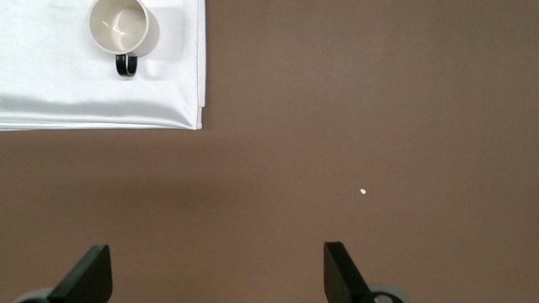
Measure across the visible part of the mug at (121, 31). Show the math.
Actual size ≈ 10.2 cm
Edges: (100, 48), (147, 11)
Apparent size = √((147 - 100)² + (48 - 11)²) = 60 px
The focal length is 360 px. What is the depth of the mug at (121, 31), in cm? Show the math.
Distance from the camera = focal length · actual size / apparent size = 360 · 10.2 / 60 = 61.2 cm
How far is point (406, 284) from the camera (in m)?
0.626
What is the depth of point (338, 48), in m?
0.613
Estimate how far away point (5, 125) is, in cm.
62.8
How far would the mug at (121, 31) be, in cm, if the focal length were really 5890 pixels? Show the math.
Distance from the camera = focal length · actual size / apparent size = 5890 · 10.2 / 60 = 1001.3 cm
